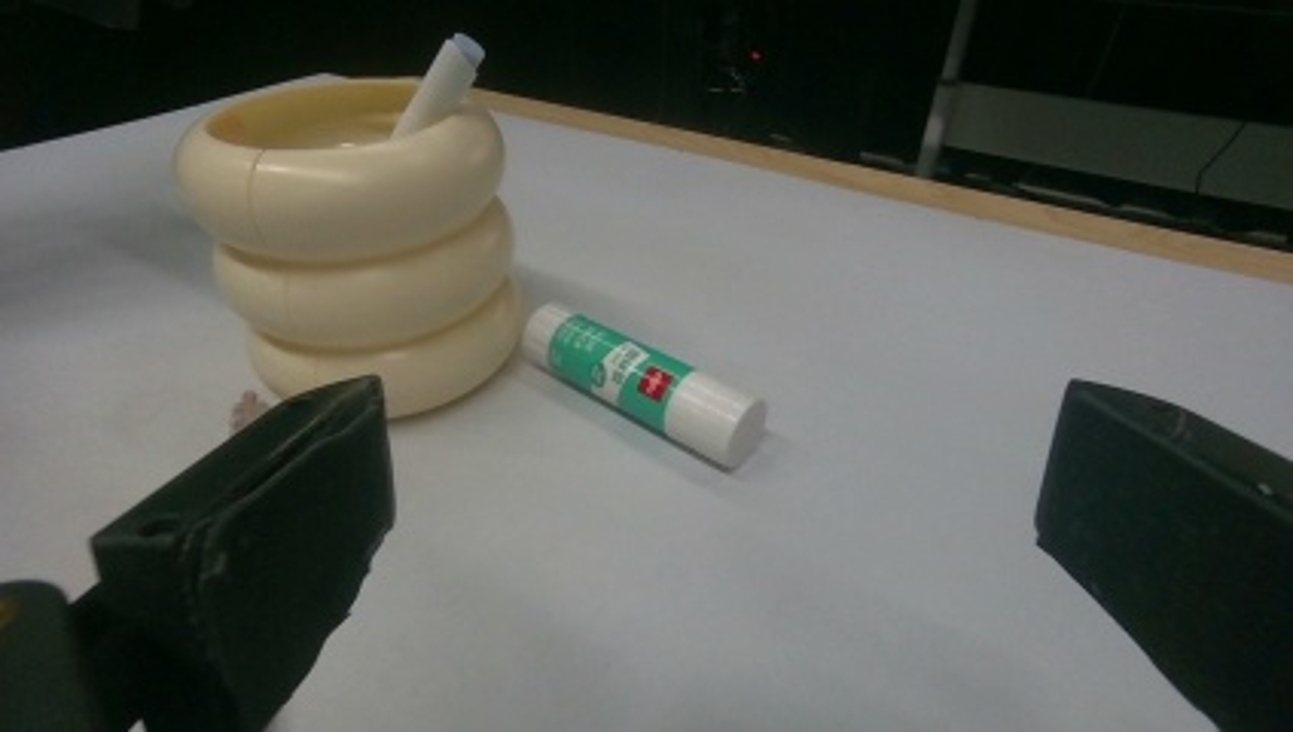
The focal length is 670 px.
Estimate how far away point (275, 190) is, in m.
0.183
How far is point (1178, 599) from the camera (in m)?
0.067
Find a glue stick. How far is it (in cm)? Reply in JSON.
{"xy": [681, 404], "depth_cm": 22.0}
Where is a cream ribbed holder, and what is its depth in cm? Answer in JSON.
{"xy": [358, 221], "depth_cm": 19.0}
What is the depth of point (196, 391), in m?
0.256
